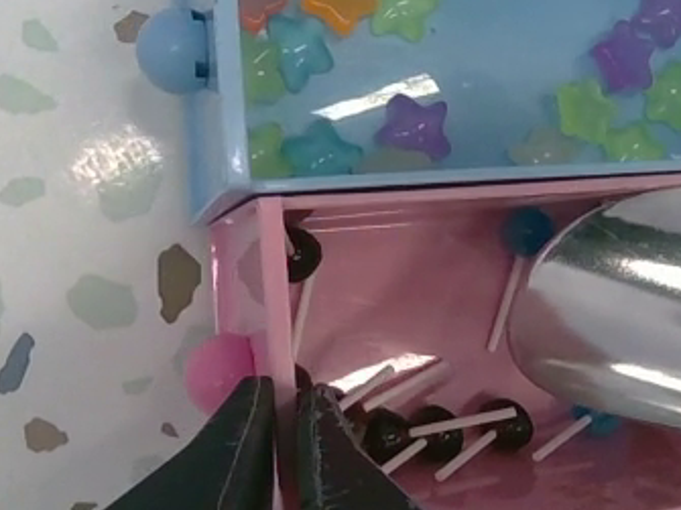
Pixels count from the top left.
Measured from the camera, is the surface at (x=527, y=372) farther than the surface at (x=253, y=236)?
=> Yes
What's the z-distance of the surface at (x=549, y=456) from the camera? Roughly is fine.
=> 213mm
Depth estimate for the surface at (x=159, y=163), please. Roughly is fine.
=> 211mm
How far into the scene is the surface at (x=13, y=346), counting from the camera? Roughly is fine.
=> 201mm
